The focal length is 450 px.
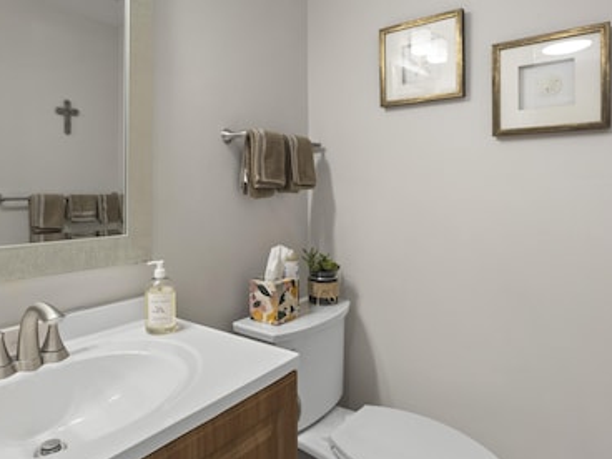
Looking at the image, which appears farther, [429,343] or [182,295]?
[429,343]

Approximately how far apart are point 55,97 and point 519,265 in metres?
1.47

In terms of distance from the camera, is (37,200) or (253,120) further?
(253,120)

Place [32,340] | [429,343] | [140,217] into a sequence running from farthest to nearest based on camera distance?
[429,343], [140,217], [32,340]

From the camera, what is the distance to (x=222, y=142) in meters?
1.49

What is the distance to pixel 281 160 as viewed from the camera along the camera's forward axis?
5.15ft

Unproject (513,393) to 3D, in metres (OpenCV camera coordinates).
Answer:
(0.66, 0.52, 1.62)

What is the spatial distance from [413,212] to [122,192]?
3.45 feet

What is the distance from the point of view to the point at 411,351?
1803 millimetres

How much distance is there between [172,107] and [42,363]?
0.77 metres

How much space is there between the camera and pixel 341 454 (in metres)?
1.40

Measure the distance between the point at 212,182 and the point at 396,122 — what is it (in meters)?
0.75

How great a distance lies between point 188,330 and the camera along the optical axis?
1181mm

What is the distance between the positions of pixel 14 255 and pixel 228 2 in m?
1.06

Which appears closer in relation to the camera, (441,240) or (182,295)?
(182,295)

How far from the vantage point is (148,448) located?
70cm

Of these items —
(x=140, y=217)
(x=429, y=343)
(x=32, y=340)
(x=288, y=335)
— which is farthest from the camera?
(x=429, y=343)

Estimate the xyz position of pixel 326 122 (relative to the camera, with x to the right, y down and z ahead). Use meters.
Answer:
(0.08, -0.46, 1.89)

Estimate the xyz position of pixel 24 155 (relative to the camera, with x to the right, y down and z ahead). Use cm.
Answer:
(-67, -17, 98)

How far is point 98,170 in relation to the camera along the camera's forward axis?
113cm

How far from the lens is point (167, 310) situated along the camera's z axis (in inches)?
44.8

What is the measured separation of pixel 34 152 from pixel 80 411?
59 cm

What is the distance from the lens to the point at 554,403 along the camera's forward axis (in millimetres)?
1562
